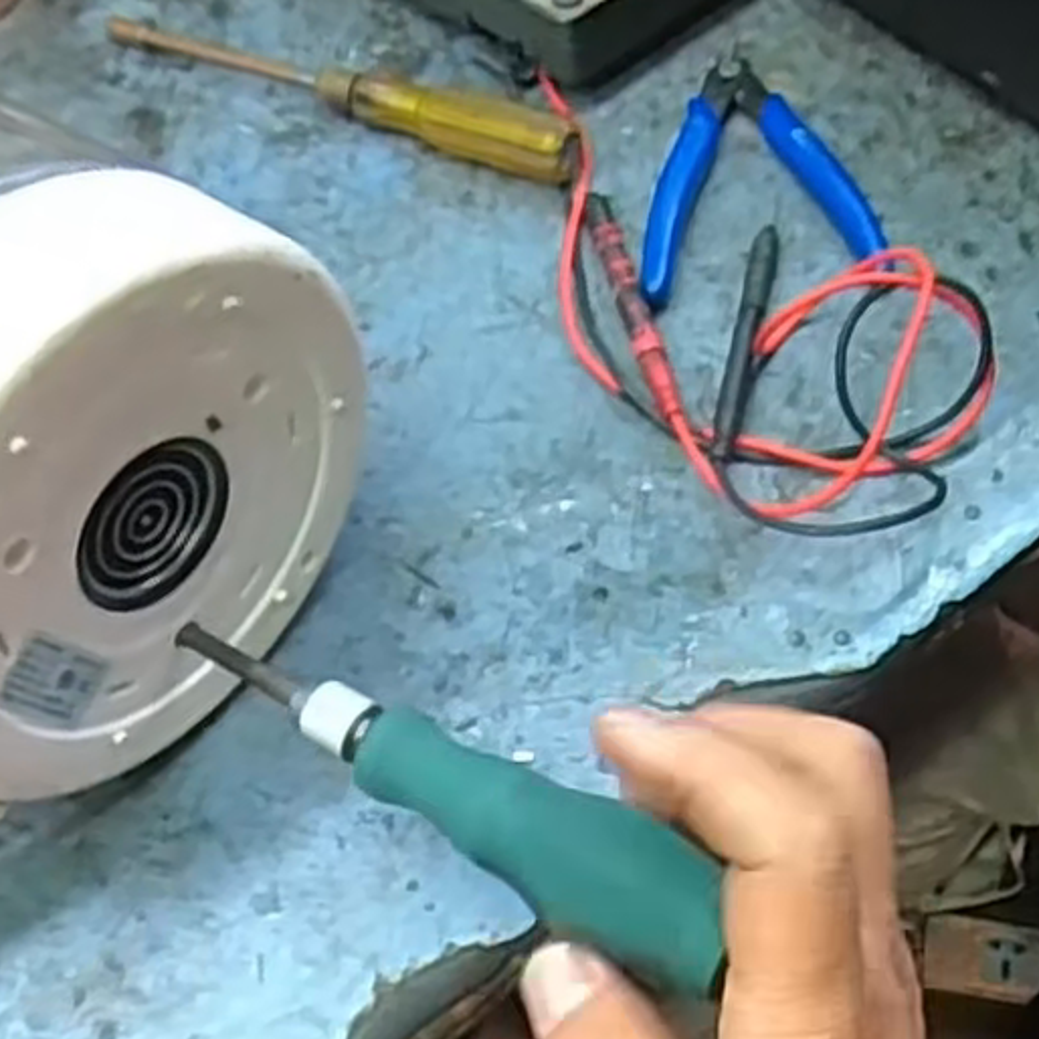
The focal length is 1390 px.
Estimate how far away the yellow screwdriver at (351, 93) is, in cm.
51.0
